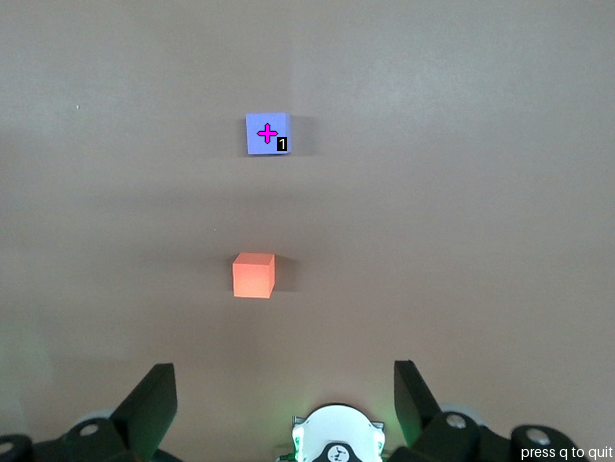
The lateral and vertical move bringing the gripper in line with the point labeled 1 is 1.9in to the left and 6.4in up.
